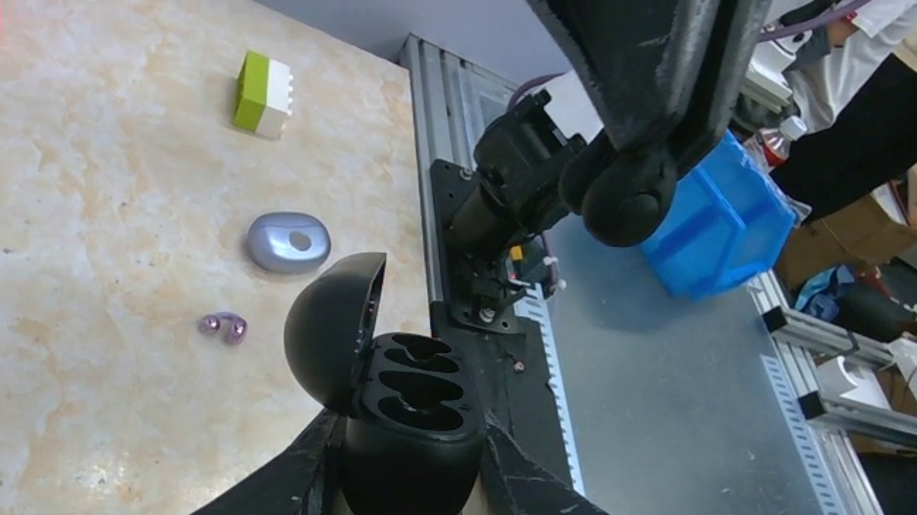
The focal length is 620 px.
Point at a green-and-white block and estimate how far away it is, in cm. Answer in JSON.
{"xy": [264, 78], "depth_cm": 52.1}
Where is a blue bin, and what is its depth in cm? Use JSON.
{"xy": [716, 241], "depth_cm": 65.2}
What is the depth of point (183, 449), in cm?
36.7
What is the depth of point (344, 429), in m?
0.120
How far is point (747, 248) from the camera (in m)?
0.748
